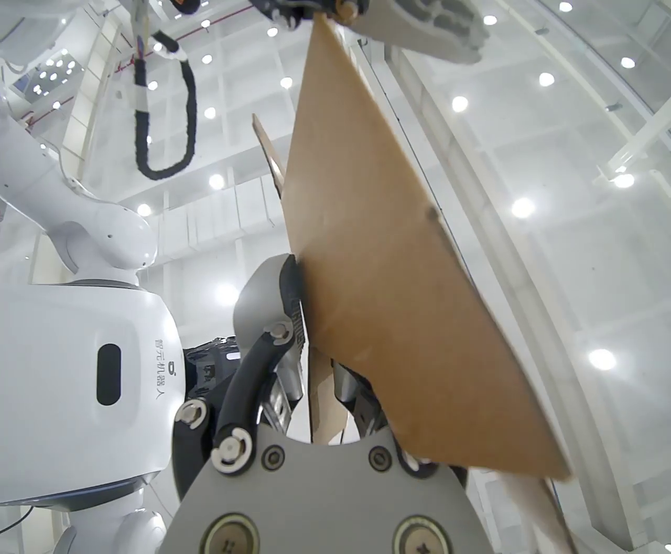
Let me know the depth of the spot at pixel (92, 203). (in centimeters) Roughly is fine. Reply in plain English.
The camera is separated from the spot at pixel (92, 203) by 37 centimeters.

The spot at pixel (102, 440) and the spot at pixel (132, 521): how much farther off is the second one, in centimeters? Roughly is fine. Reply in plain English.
Taking the spot at pixel (102, 440) as the reference, the spot at pixel (132, 521) is farther away by 5 centimeters.

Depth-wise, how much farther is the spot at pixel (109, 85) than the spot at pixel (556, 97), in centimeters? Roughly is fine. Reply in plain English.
The spot at pixel (109, 85) is farther from the camera than the spot at pixel (556, 97) by 194 centimeters.

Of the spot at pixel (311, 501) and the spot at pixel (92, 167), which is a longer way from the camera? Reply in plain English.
Of the pair the spot at pixel (311, 501) and the spot at pixel (92, 167), the one farther out is the spot at pixel (92, 167).

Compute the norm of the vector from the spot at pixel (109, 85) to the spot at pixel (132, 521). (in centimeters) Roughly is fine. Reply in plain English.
The distance of the spot at pixel (109, 85) from the spot at pixel (132, 521) is about 861 centimeters.

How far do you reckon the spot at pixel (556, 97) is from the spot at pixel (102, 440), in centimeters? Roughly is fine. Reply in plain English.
The spot at pixel (556, 97) and the spot at pixel (102, 440) are 573 centimeters apart.

